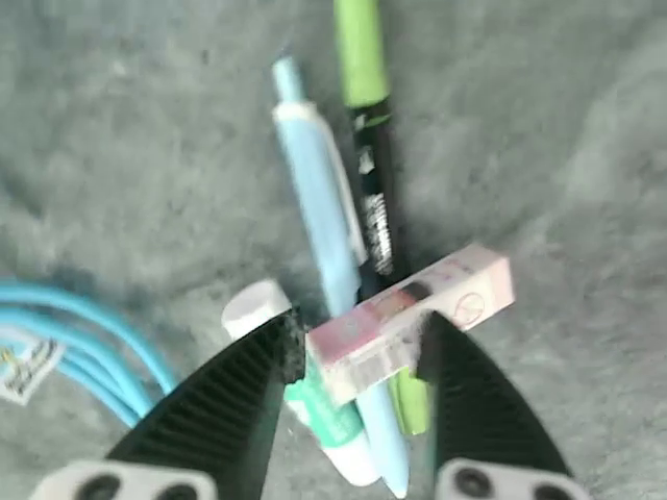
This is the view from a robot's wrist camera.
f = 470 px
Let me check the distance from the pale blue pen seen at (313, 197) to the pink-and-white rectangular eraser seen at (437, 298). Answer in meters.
0.044 m.
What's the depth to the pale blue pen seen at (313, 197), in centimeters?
12.8 cm.
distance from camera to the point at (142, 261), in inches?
6.1 in.
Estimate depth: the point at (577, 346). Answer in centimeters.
16.1 cm.
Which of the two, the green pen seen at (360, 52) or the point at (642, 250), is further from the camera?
The point at (642, 250).
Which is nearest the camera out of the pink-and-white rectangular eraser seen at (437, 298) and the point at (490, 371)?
The point at (490, 371).
